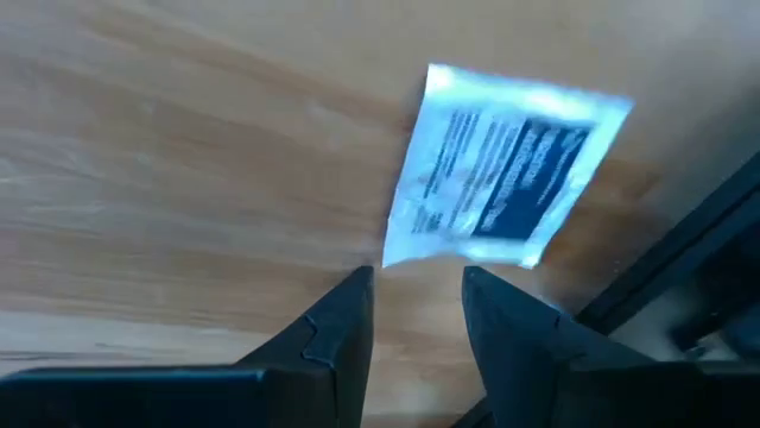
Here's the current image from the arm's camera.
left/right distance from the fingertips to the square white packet 0.022 m to the right
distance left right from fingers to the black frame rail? 0.098 m to the right
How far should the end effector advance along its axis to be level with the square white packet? ~0.008 m
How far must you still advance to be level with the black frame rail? ~0.024 m
